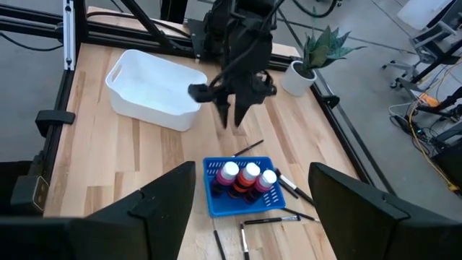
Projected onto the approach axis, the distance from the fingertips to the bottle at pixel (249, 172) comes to 27.4 centimeters.
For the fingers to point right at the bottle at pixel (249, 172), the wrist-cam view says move down.
